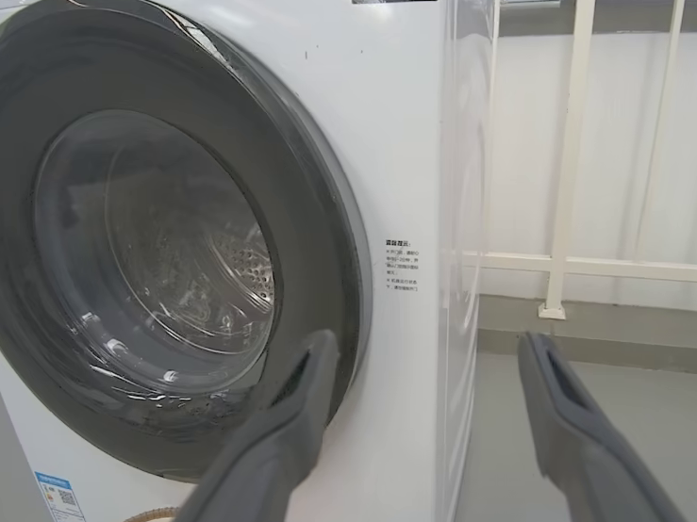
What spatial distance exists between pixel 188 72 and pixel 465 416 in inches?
22.26

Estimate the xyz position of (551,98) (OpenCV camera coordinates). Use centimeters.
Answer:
(47.6, -38.9, 105.6)

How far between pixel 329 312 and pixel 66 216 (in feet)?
1.099

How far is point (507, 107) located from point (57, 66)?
950 millimetres

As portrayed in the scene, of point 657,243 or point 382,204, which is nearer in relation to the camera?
point 382,204

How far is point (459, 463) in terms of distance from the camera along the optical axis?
2.092 ft

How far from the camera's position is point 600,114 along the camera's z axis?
1.033m

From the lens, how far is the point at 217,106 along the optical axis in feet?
1.218

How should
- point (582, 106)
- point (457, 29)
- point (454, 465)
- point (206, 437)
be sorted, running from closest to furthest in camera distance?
point (457, 29) → point (206, 437) → point (454, 465) → point (582, 106)

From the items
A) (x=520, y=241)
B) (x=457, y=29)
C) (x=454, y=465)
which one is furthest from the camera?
(x=520, y=241)

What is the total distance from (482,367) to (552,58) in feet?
2.415

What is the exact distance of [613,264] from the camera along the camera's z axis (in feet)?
3.393

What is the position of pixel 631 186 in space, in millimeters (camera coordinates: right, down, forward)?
(683, -184, 1054)

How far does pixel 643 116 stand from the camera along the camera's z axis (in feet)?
3.289

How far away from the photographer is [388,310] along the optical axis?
1.325 feet

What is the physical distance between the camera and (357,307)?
0.368 meters

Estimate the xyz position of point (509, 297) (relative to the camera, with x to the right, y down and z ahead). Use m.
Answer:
(0.431, 0.098, 1.217)

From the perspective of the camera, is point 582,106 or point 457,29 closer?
point 457,29

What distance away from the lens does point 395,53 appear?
342 mm

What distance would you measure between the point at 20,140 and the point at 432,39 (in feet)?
1.282

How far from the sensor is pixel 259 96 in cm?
34.6

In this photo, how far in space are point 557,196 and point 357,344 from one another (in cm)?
85.0

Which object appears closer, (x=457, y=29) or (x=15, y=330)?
(x=457, y=29)
